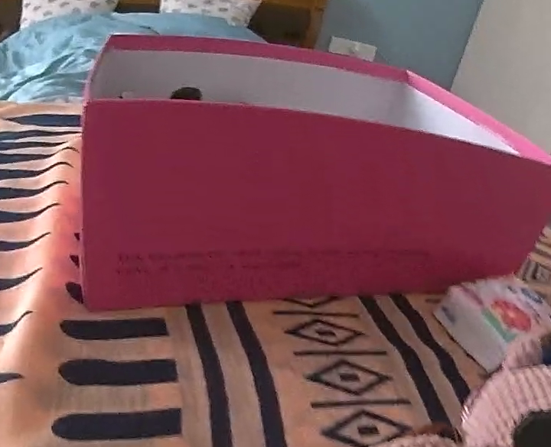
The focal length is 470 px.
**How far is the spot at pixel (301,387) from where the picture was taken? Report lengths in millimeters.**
202mm

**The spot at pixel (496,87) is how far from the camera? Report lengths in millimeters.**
2126mm

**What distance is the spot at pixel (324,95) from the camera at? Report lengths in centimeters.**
45.1cm

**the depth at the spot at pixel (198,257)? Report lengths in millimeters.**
228mm

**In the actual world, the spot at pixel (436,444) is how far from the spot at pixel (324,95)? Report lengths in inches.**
14.7in

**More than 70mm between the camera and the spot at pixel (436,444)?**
yep

